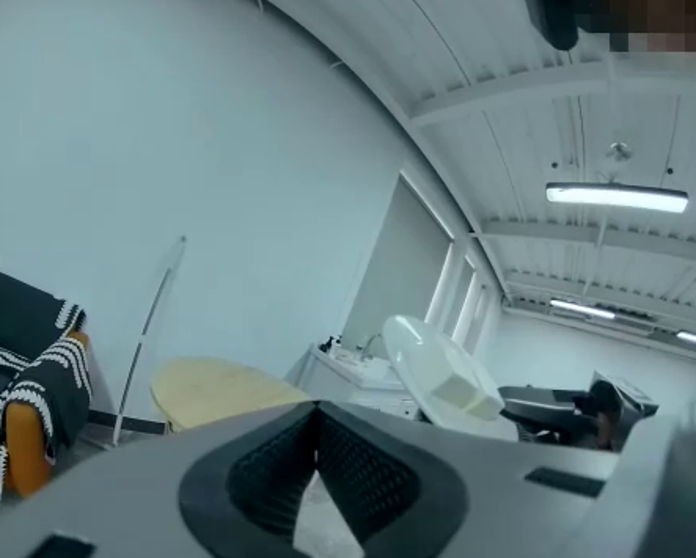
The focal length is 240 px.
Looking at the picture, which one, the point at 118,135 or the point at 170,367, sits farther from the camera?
the point at 118,135

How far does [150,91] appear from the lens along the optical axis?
29.51 inches

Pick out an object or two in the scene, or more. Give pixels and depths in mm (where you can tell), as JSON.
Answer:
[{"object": "plate", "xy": [420, 351]}, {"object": "food", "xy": [467, 395], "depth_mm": 165}, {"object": "table", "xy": [225, 392], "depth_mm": 637}]

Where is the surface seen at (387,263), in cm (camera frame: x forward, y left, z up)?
(225.3, -37.3, 15.0)

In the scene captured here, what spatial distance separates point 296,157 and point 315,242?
1.792 ft

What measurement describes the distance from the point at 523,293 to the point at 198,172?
19.669 feet

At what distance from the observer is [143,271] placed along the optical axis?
34.70 inches

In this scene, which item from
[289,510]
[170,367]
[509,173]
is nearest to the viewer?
[289,510]

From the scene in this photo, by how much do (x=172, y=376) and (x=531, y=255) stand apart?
4.500 metres

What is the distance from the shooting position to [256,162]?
1.192 meters

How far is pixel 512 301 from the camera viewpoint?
16.328 feet

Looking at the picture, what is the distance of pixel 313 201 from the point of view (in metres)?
1.472

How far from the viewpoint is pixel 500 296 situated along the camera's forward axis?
189.57 inches

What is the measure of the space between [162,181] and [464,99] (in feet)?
6.468

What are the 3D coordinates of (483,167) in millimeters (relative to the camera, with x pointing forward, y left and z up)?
(2209, -1406, 1145)

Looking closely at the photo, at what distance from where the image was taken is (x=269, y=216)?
128.8 cm

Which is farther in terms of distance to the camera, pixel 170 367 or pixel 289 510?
pixel 170 367

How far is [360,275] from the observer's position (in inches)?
72.45
